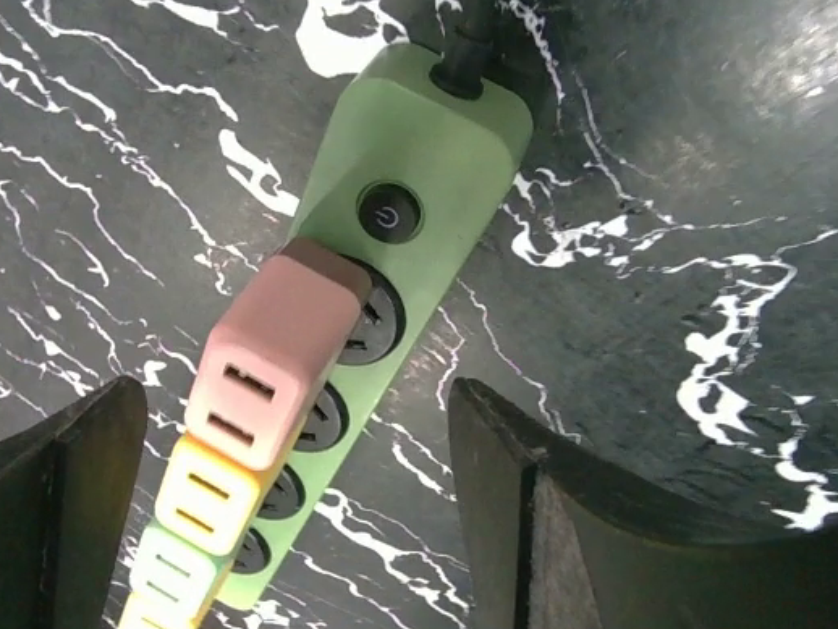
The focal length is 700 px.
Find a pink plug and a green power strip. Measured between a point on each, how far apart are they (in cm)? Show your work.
Pink plug: at (279, 337), depth ≈ 15.5 cm
Green power strip: at (426, 141), depth ≈ 16.3 cm
Offset in the image plane ≈ 5.6 cm
Depth offset = 16.3 - 15.5 = 0.8 cm
Straight-line distance = √(offset in the image plane² + depth offset²) = √(5.6² + 0.8²) = 5.7 cm
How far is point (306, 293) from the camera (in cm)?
16.6
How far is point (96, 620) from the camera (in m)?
0.116
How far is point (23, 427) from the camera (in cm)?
34.3
